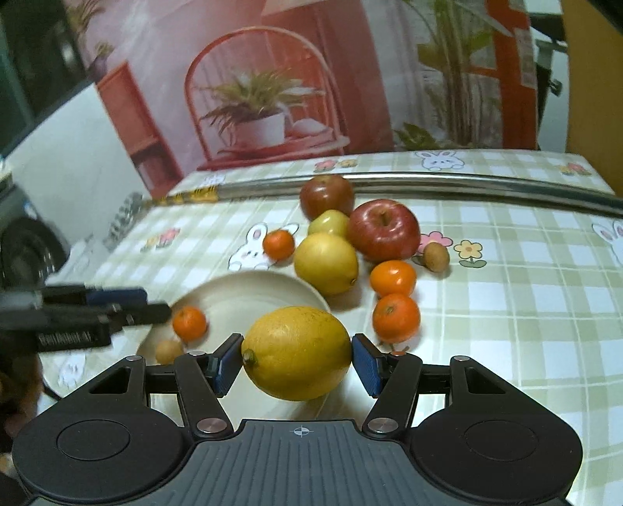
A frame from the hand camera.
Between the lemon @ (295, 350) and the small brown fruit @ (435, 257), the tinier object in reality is the small brown fruit.
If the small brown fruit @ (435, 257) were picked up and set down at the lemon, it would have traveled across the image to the left.
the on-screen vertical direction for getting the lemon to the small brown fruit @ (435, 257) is up
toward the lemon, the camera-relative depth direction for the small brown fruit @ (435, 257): closer
